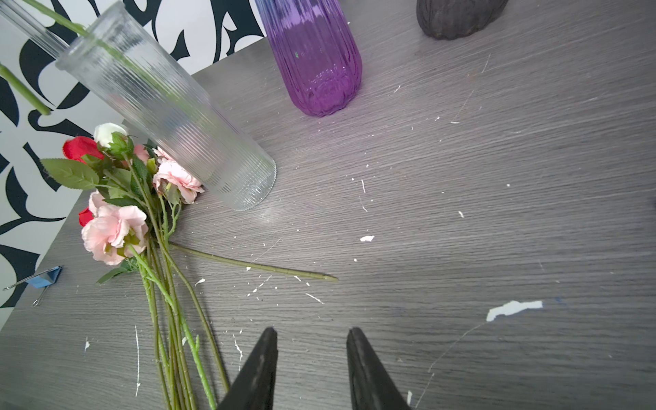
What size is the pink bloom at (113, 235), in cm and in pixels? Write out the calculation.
True size ≈ 7.4 cm
Endpoints: (112, 264), (116, 206)
Size in the image = sqrt((116 - 112)^2 + (264 - 206)^2) = 58 px
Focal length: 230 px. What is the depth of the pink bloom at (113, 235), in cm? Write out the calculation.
Distance = focal length * true size / size in the image = 230 * 7.4 / 58 = 29.3 cm
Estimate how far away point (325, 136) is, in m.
0.31
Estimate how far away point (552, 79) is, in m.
0.21
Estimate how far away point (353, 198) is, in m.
0.25
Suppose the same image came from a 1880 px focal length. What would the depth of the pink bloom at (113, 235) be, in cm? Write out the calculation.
Distance = focal length * true size / size in the image = 1880 * 7.4 / 58 = 239.9 cm
